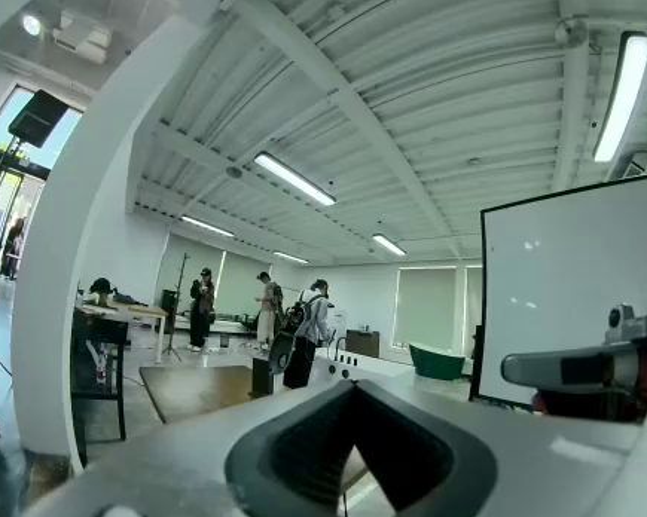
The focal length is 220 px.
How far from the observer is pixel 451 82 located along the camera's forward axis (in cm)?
131.1

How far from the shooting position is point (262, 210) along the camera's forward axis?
4.308m

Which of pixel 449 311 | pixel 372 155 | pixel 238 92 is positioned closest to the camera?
pixel 238 92

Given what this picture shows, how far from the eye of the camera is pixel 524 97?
116.2cm

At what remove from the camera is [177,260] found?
4792 mm

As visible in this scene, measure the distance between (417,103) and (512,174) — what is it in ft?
4.878

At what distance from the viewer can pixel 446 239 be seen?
3768 mm

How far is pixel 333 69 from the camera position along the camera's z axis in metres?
1.402

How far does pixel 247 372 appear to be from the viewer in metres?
1.161

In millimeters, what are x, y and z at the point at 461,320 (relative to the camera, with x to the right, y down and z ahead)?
(2862, 1288, 4053)

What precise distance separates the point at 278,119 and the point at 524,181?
2.922 metres

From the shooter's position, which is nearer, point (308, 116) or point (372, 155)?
point (308, 116)

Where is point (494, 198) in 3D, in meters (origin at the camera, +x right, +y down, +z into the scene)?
(2.317, -0.849, 2.516)

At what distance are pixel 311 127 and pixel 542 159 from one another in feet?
8.144

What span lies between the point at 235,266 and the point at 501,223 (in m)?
5.223

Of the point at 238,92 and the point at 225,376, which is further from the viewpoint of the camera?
the point at 238,92

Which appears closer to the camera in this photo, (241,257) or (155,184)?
(155,184)

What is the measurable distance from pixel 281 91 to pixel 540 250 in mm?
2252

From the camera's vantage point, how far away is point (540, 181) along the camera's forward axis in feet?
6.321

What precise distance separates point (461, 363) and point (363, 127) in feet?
14.272

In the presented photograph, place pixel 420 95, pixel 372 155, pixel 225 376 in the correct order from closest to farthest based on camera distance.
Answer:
pixel 225 376
pixel 420 95
pixel 372 155

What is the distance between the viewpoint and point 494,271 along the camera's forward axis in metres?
0.846

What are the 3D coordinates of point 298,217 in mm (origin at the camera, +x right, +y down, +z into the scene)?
(-500, -803, 4364)
